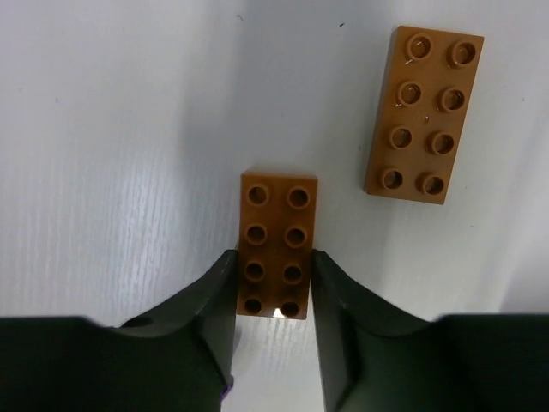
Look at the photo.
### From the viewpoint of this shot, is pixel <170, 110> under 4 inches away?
No

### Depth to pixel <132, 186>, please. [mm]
Roughly 146 millimeters from the viewpoint.

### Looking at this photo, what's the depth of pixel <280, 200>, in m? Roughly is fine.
The camera is 0.13 meters from pixel <280, 200>.

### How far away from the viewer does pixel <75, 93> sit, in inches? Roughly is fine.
I'd estimate 5 inches.

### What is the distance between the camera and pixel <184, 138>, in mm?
Depth: 140 millimeters.

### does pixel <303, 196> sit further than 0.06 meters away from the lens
Yes

